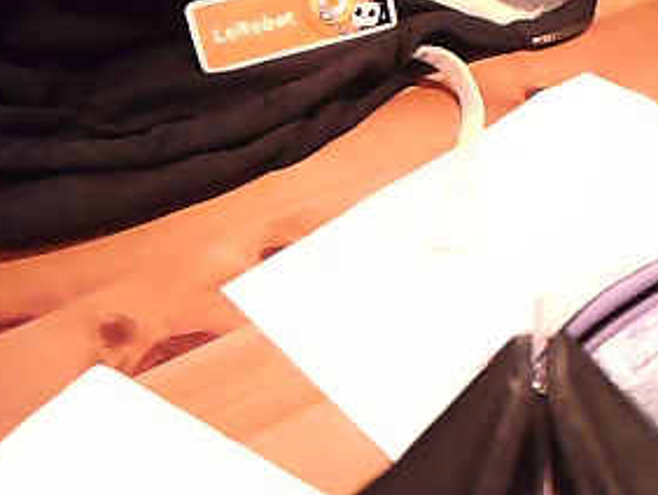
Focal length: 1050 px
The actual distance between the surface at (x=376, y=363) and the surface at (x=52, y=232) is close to 15 cm.
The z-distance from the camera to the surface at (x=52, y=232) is 45 cm.
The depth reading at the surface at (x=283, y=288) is 42 cm.
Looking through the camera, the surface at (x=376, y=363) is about 39 cm away.
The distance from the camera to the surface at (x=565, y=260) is 41 cm.
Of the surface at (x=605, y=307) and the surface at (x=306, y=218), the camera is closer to the surface at (x=605, y=307).
